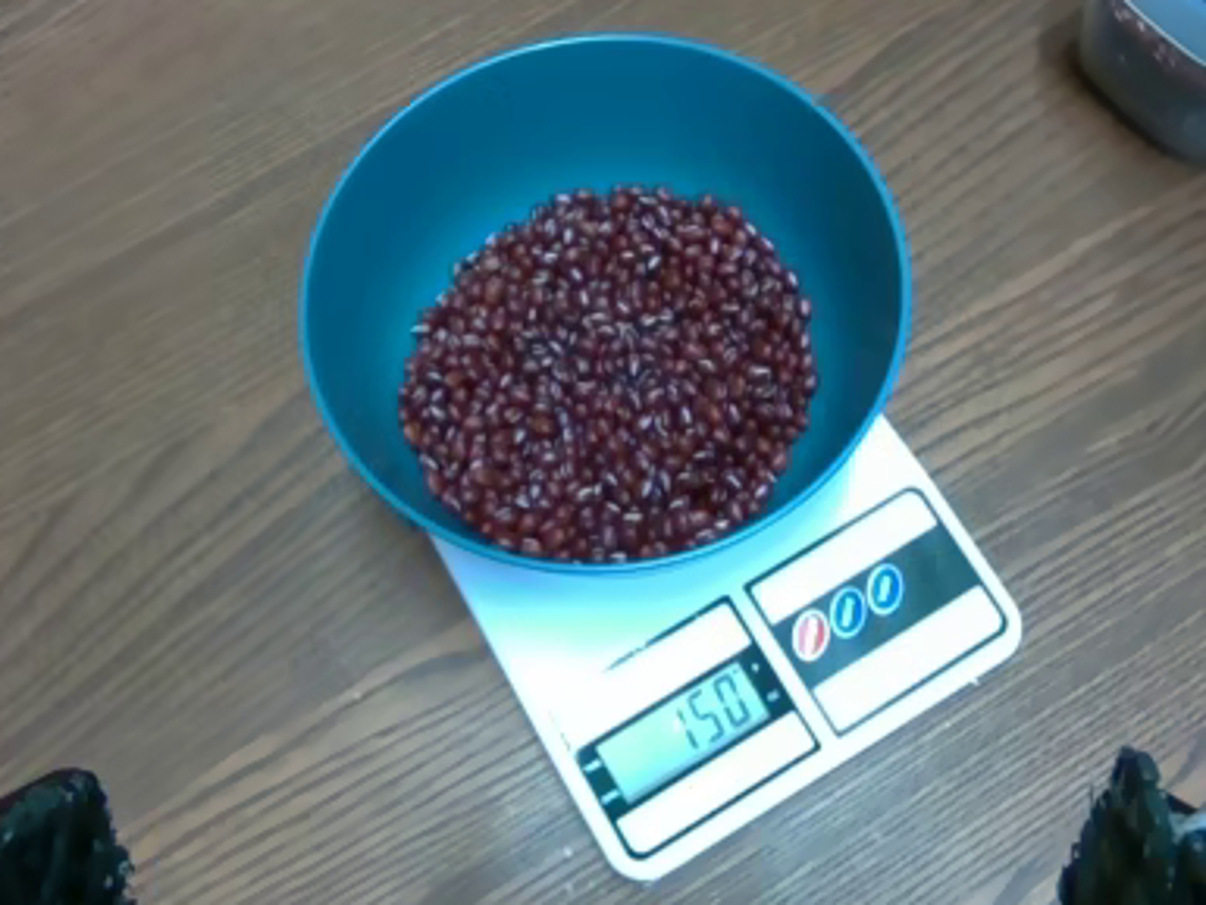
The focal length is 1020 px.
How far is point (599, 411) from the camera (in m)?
0.316
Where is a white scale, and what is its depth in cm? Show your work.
Pixel: (712, 674)
Edges: (534, 719), (937, 489)
Size in the image = sqrt((937 - 534)**2 + (719 - 489)**2) = 464 px
True size ~ 15.1 cm
Distance = focal length * true size / size in the image = 1020 * 15.1 / 464 = 33.2 cm
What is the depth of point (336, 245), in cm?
29.6
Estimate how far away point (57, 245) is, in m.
0.417
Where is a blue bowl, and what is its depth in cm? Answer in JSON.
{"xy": [593, 111], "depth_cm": 32.7}
